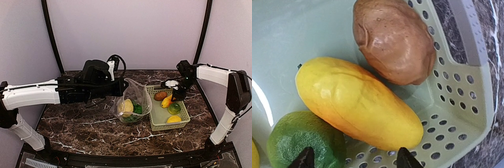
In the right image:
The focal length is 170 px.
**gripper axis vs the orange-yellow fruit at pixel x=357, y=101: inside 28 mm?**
yes

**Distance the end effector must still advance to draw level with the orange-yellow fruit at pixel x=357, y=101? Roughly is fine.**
about 3 cm

